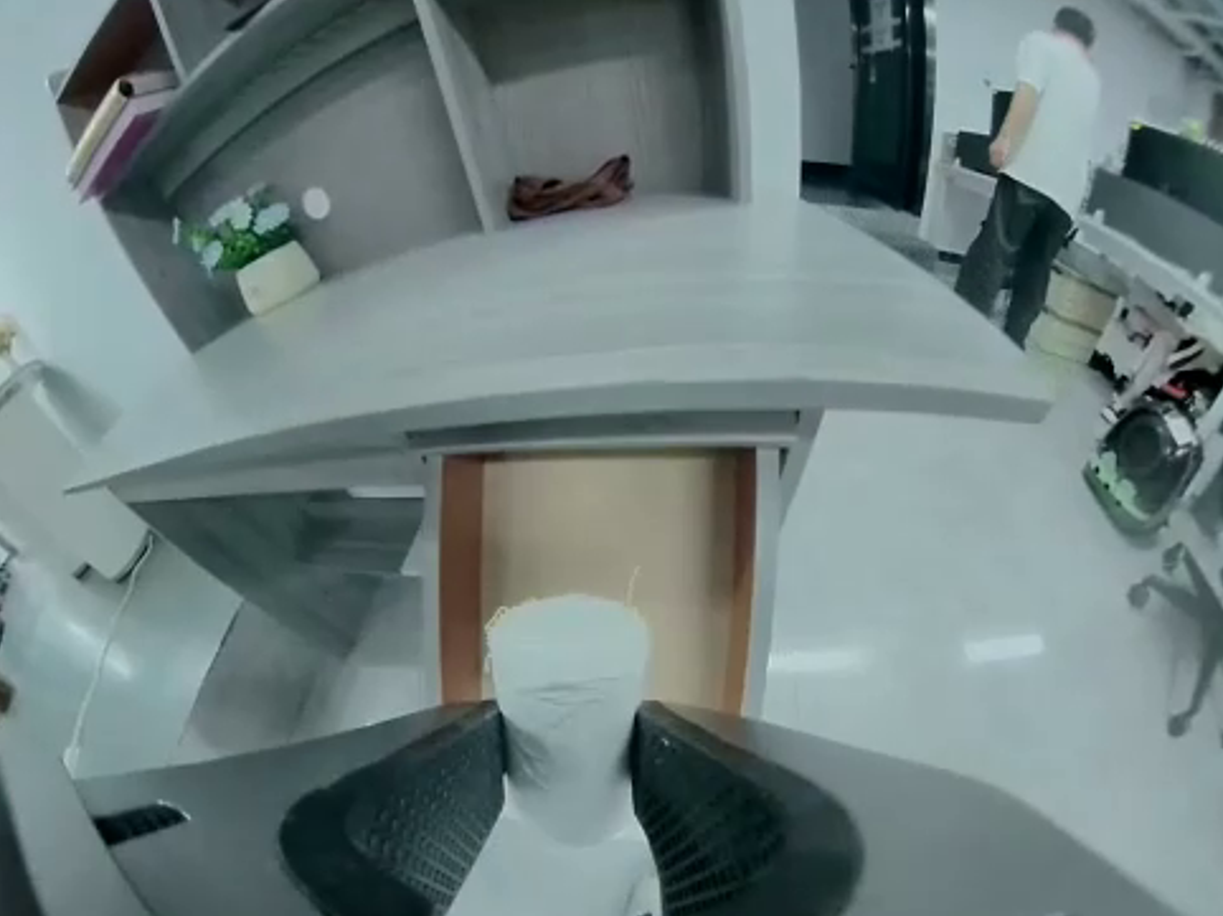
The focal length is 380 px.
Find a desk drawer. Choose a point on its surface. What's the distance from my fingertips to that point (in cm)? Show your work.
Where the fingertips would meet: at (555, 691), depth ≈ 10.7 cm
Desk drawer: at (671, 534), depth ≈ 23.5 cm
Forward = object depth - fingertip depth = 23.5 - 10.7 = 12.8 cm
Right of the fingertips ≈ 6.4 cm
Down from the fingertips ≈ -3.9 cm
Distance = sqrt(forward^2 + right^2 + down^2) = sqrt(12.8^2 + 6.4^2 + (-3.9)^2) = 14.8 cm
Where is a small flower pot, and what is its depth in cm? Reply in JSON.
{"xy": [287, 272], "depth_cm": 42.6}
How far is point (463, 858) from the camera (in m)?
0.079
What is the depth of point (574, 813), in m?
0.102
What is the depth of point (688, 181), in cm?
34.8
